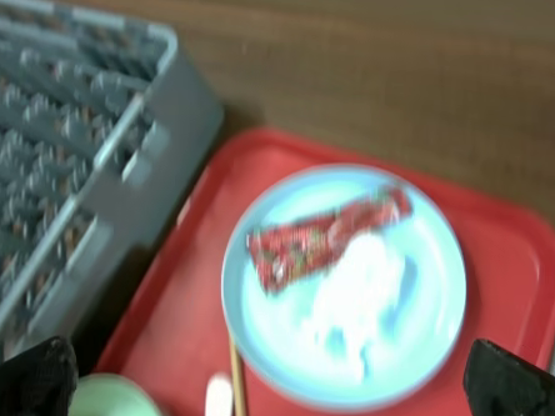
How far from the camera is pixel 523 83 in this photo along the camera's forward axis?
0.361m

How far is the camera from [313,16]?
1.456 ft

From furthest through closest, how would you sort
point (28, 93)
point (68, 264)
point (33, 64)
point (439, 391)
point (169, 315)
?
point (28, 93)
point (33, 64)
point (169, 315)
point (68, 264)
point (439, 391)

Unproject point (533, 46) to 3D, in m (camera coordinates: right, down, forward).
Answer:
(0.233, -0.147, 0.371)

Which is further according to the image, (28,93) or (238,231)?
(28,93)

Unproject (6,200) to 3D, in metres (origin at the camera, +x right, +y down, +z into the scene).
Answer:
(-0.283, -0.008, 0.416)

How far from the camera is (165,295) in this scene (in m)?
0.355

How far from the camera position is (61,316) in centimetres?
31.4

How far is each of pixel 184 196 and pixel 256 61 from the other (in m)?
0.167

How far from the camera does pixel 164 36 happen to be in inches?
13.31

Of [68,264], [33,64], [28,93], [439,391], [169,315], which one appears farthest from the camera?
[28,93]

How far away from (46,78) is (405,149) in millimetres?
374

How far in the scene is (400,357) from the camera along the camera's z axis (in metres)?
0.287

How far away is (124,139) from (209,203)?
0.099 metres

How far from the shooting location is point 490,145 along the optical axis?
34.5 centimetres

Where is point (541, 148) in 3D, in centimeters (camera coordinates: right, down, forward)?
(21.8, -4.9, 33.5)

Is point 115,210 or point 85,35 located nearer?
point 115,210

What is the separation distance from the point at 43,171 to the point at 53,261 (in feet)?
0.513

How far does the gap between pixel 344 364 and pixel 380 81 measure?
26.0 cm

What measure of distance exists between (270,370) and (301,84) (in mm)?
272

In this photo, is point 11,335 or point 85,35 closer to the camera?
point 11,335

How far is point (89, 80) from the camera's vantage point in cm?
41.2

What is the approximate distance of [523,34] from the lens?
1.240ft
